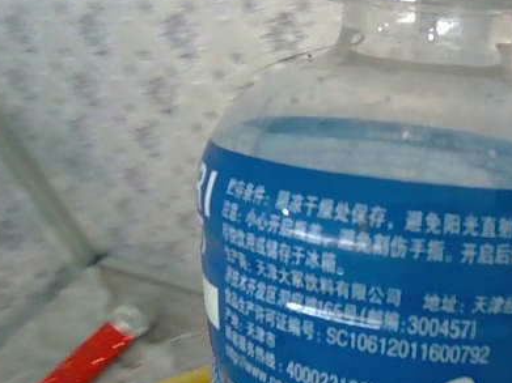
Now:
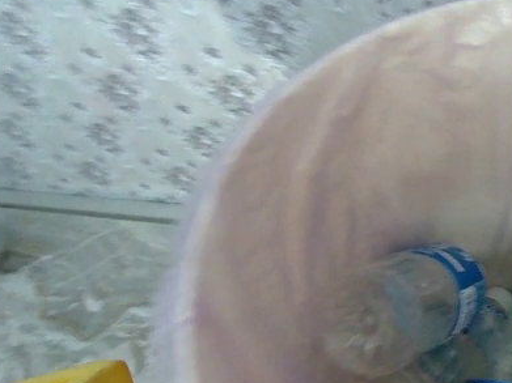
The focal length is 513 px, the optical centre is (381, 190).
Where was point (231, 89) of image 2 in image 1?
hidden
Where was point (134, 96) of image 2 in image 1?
hidden
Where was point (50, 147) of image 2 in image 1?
hidden
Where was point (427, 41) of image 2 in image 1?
out of view
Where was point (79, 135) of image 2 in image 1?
hidden
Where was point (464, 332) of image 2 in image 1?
out of view
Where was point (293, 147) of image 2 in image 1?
hidden
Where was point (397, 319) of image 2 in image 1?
out of view
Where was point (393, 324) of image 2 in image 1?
out of view
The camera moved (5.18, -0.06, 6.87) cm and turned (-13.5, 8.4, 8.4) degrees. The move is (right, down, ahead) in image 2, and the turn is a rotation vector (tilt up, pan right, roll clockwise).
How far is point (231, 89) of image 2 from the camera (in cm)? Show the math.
Same point in image 1: hidden, so can't triangulate
Estimated depth ≈ 43.6 cm
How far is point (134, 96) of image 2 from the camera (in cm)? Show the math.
Same point in image 1: hidden, so can't triangulate
Estimated depth ≈ 46.7 cm
